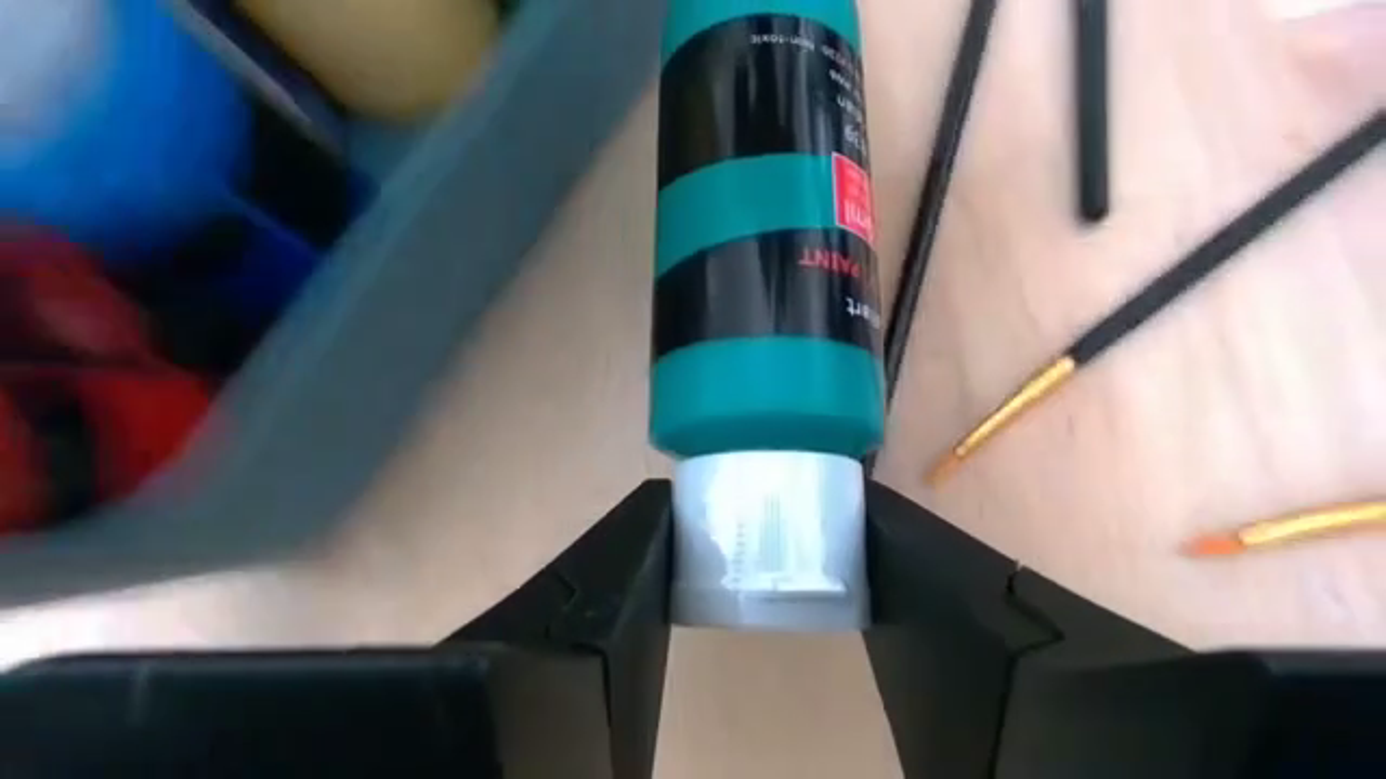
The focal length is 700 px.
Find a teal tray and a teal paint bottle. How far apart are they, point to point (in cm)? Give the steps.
Teal tray: at (412, 282), depth ≈ 11.8 cm
Teal paint bottle: at (772, 217), depth ≈ 9.0 cm
Gap in the image plane ≈ 5.8 cm
Depth gap = 11.8 - 9.0 = 2.8 cm
Distance = √(gap in the image plane² + depth gap²) = √(5.8² + 2.8²) = 6.4 cm
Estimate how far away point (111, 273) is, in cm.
11.5
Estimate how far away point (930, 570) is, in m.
0.074
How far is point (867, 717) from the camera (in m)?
0.121
